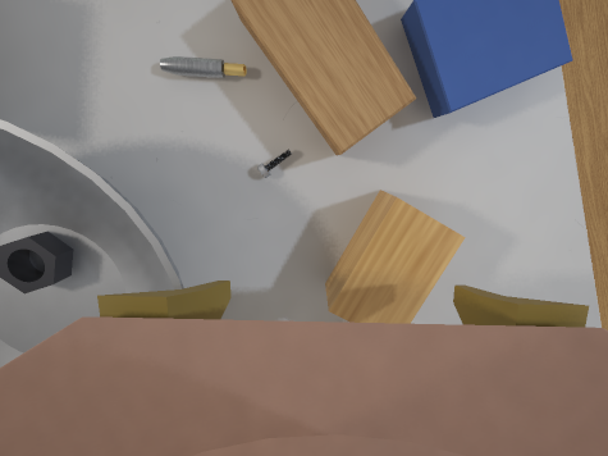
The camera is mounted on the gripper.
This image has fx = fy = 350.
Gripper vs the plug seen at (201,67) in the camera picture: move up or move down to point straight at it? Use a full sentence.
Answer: Pointing the TCP at the plug seen at (201,67) means moving it in the image up.
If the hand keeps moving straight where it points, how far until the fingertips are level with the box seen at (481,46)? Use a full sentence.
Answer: Counting only the direction the gripper points, the box seen at (481,46) is ahead of the jaw tips by 1.6 inches.
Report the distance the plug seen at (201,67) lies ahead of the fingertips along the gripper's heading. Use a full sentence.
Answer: Measured along the approach axis, the fingertips are short of the plug seen at (201,67) by 1.6 inches.
